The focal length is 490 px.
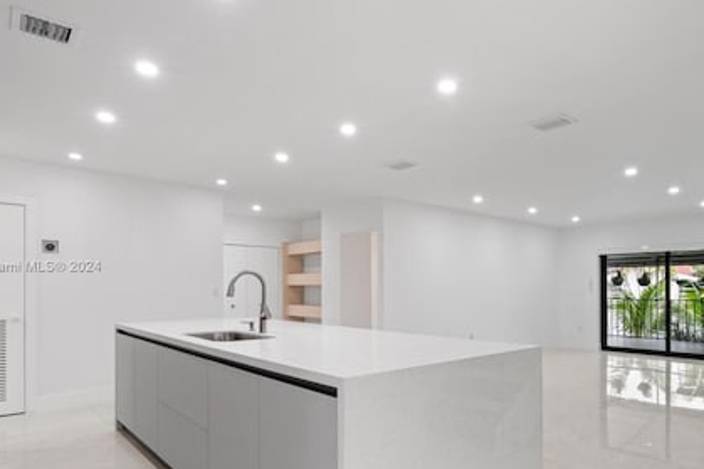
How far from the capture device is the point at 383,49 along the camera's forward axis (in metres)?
2.81

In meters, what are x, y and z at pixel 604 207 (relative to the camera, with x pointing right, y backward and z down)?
(4.07, -7.39, -0.44)

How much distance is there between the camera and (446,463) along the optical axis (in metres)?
1.86

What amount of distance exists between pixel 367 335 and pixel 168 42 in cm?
197

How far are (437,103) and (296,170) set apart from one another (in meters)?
2.52

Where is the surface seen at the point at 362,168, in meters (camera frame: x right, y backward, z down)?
(0.15, -5.56, -0.72)

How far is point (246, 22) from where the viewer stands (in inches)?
104

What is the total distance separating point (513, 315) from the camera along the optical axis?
8664 millimetres

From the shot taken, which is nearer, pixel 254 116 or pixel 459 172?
pixel 254 116

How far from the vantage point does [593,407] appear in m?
4.41

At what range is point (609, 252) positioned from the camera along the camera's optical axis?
8.90 m

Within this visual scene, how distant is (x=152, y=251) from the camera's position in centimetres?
616

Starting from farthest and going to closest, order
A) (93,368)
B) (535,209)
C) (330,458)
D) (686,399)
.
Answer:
(535,209) > (93,368) > (686,399) > (330,458)

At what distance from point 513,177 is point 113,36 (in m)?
4.27

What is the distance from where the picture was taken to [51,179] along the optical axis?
5684 mm

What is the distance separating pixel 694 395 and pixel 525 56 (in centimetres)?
441

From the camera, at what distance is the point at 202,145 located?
4.82 meters

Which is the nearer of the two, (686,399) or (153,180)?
(686,399)

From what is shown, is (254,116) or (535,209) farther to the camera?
(535,209)

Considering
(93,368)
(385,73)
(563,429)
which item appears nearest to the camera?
(385,73)

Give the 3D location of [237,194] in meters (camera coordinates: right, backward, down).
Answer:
(-1.53, -7.15, -0.54)

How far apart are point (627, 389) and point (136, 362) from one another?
501 cm

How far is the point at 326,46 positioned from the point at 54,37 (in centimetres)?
143
